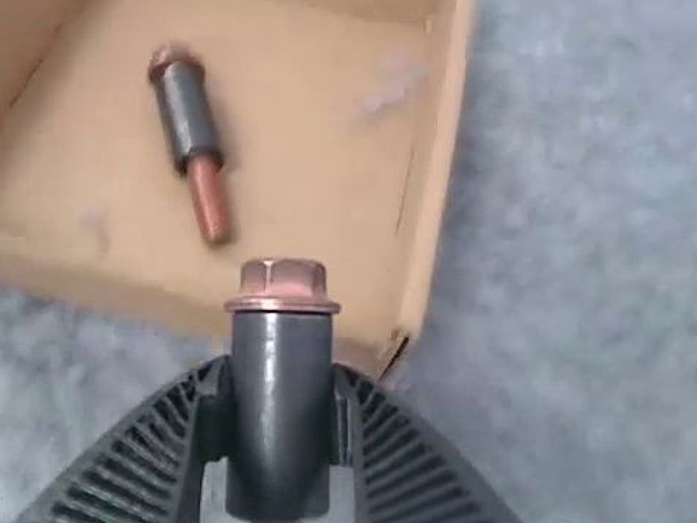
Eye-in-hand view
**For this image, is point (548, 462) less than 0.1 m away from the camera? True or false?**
False.

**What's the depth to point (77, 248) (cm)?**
19.8 cm.

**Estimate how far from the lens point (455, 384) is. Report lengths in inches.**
7.7 in.

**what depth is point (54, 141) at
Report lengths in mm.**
215 mm.

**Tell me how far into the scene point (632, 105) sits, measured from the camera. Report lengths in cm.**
25.3 cm.

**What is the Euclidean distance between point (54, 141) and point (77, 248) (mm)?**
43 mm.

